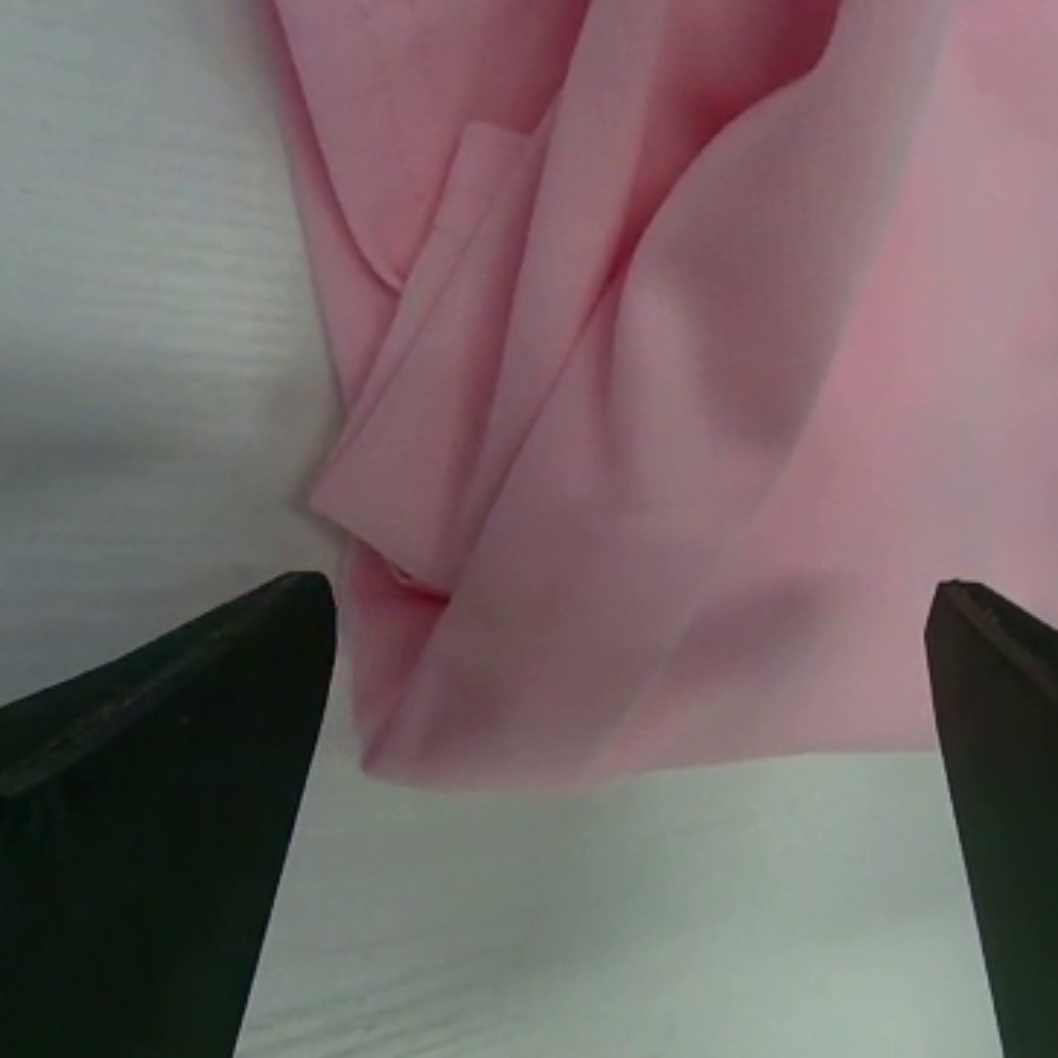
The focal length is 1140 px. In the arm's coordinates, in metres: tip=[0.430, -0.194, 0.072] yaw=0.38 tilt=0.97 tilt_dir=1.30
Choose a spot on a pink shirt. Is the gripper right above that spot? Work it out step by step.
Pink shirt: at (767, 281)
Spot straight below the gripper: (607, 596)
Error right in the picture ≈ 0.011 m
Error up in the picture ≈ 0.041 m
Picture right, in the arm's axes = (cos(yaw), sin(yaw)) = (cos(0.38), sin(0.38)) = (0.929, 0.371)
Picture up, in the arm's axes = (-sin(yaw), cos(yaw)) = (-0.371, 0.929)
Move = error right * picture right + error up * picture up = 0.011 * (0.929, 0.371) + 0.041 * (-0.371, 0.929) = (-0.005, 0.042) m
New position = tip + move = (0.430, -0.194) + (-0.005, 0.042) = (0.425, -0.152) m
Length of the move = sqrt((-0.005)^2 + 0.042^2) = 0.042 m
Lined up (within 0.02 m)? 0.042 >= 0.02, so no
